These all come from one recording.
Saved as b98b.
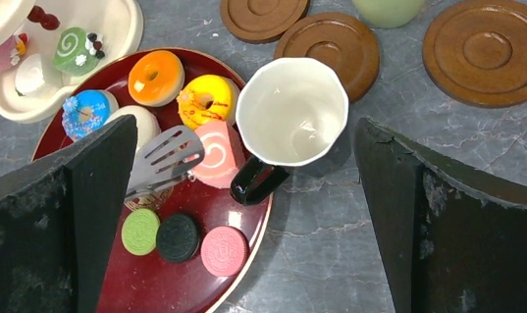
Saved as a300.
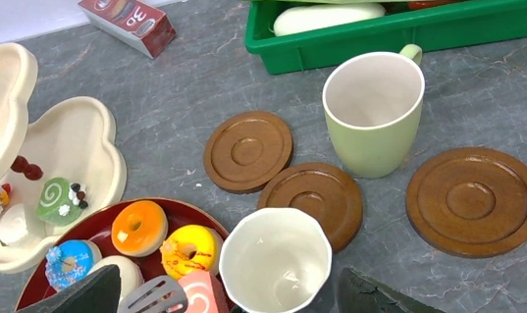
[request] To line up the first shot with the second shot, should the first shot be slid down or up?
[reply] Down
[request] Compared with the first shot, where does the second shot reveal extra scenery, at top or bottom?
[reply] Top
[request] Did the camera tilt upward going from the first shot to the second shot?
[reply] Yes
